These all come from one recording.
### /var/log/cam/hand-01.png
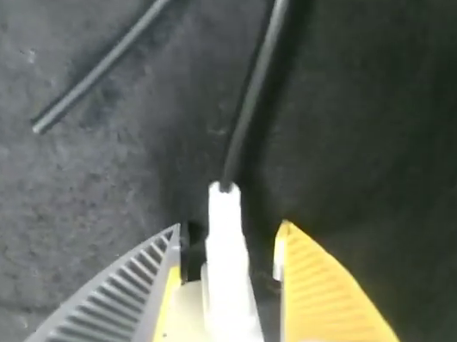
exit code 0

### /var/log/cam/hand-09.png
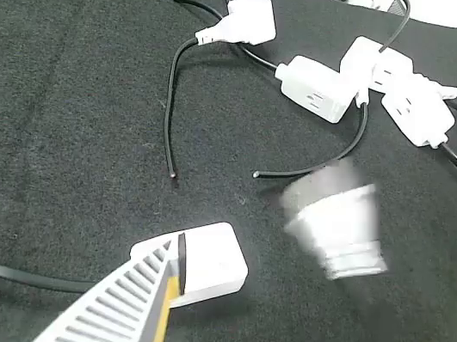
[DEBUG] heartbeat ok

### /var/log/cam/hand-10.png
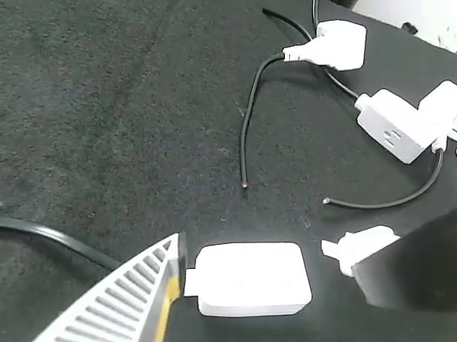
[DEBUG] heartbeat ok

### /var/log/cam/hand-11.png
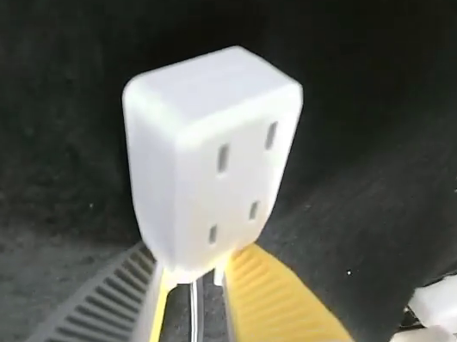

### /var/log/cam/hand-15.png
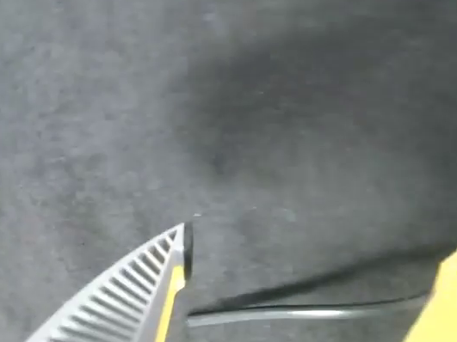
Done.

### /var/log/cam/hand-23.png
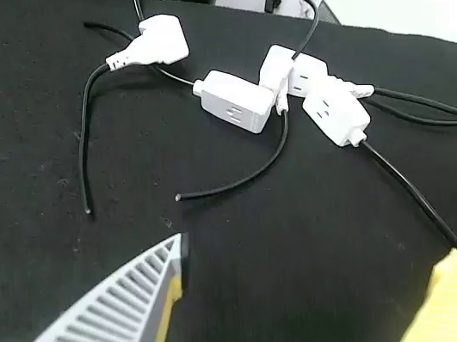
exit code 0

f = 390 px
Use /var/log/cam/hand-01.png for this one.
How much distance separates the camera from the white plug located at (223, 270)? From the lens, the white plug located at (223, 270) is about 109 mm away.
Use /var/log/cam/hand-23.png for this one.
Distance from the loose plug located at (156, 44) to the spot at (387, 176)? The spot at (387, 176) and the loose plug located at (156, 44) are 190 mm apart.
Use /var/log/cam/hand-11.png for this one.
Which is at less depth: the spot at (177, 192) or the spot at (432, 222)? Looking at the spot at (177, 192) and the spot at (432, 222), what sits nearer the lens is the spot at (177, 192).
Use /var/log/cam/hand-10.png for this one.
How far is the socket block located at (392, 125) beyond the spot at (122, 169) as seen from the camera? The camera's distance to the socket block located at (392, 125) is greater than its distance to the spot at (122, 169) by 65 mm.
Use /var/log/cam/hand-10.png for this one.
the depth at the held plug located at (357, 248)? Looking through the camera, the held plug located at (357, 248) is about 143 mm away.
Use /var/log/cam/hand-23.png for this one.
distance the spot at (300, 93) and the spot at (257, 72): The spot at (300, 93) and the spot at (257, 72) are 42 mm apart.
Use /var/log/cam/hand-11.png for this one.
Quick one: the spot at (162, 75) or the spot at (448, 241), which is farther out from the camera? Comparing how far the spot at (448, 241) and the spot at (162, 75) are from the camera, the farther is the spot at (448, 241).
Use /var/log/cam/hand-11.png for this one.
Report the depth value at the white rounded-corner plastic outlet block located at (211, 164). The white rounded-corner plastic outlet block located at (211, 164) lies at roughly 80 mm from the camera.
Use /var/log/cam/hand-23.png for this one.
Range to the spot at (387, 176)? The estimated depth of the spot at (387, 176) from the camera is 289 mm.
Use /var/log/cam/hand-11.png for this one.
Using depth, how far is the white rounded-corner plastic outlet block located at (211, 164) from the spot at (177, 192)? The white rounded-corner plastic outlet block located at (211, 164) and the spot at (177, 192) sit about 9 mm from each other.
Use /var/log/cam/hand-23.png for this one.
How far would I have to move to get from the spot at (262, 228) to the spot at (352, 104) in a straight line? The Euclidean distance from the spot at (262, 228) to the spot at (352, 104) measures 128 mm.
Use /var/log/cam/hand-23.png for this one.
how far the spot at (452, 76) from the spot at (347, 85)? In the real scene, the spot at (452, 76) and the spot at (347, 85) are separated by 176 mm, point to point.
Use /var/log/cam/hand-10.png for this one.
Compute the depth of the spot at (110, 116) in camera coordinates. The spot at (110, 116) sits 223 mm from the camera.
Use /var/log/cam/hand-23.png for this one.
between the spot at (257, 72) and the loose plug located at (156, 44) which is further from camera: When the spot at (257, 72) and the loose plug located at (156, 44) are compared by camera distance, the farther is the spot at (257, 72).
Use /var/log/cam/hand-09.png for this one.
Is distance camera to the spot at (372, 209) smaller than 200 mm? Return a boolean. False
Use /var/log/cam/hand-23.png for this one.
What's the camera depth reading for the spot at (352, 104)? The estimated depth of the spot at (352, 104) from the camera is 297 mm.
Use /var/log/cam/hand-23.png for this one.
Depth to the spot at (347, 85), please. In camera coordinates, the spot at (347, 85) has a depth of 310 mm.
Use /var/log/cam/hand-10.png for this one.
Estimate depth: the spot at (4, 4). The distance between the lens and the spot at (4, 4) is 243 mm.
